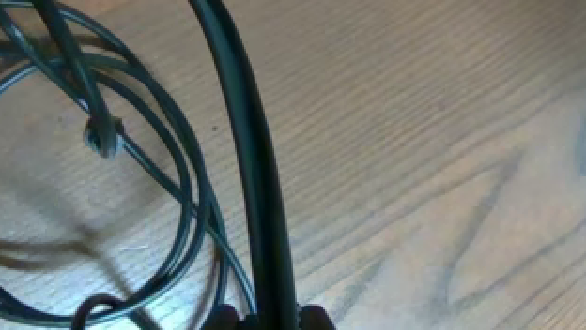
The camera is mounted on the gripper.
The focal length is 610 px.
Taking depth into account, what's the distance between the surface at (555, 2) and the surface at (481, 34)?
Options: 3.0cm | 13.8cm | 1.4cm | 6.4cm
6.4cm
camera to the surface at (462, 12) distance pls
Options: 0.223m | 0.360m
0.360m
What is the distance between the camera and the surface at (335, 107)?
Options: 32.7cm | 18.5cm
32.7cm
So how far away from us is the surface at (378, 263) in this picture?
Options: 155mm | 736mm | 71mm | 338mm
338mm
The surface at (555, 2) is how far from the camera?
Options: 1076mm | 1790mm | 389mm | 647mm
389mm
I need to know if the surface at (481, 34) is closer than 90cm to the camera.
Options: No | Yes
Yes
